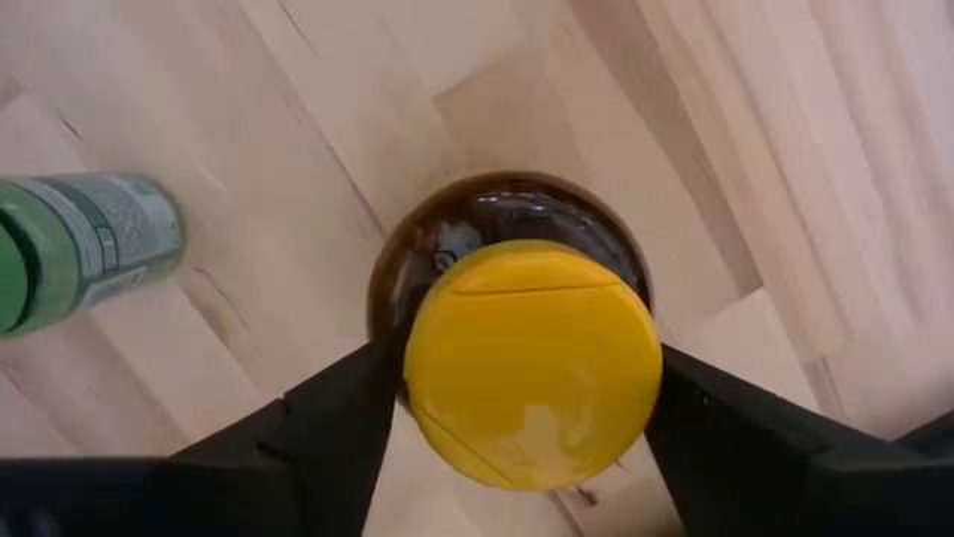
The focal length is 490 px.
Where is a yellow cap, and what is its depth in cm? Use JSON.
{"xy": [534, 358], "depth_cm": 7.8}
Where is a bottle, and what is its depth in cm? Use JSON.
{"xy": [91, 224], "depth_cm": 15.3}
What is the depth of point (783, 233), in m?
0.221
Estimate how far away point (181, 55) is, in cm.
19.1
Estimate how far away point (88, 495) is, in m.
0.035
